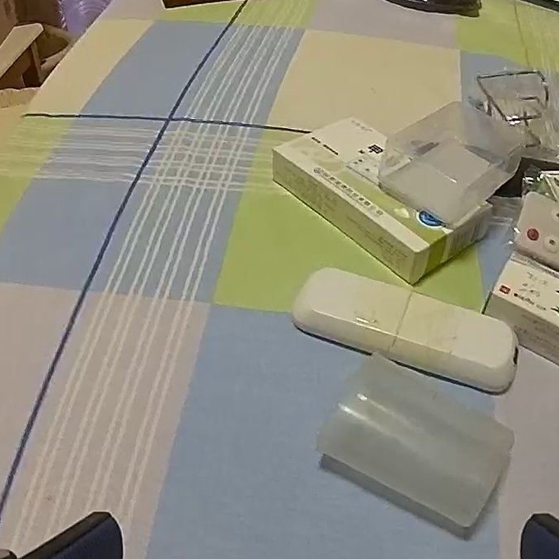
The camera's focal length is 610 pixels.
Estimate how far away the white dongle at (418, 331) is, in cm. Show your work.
Actual span ~ 11.3 cm
Edge pixels: (298, 292), (515, 363)
Apparent span = sqrt((515 - 298)**2 + (363 - 292)**2) = 228 px
Distance from the camera = focal length * actual span / apparent span = 610 * 11.3 / 228 = 30.2 cm
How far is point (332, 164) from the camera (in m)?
0.352
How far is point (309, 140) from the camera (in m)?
0.366
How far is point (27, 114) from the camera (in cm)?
41.1
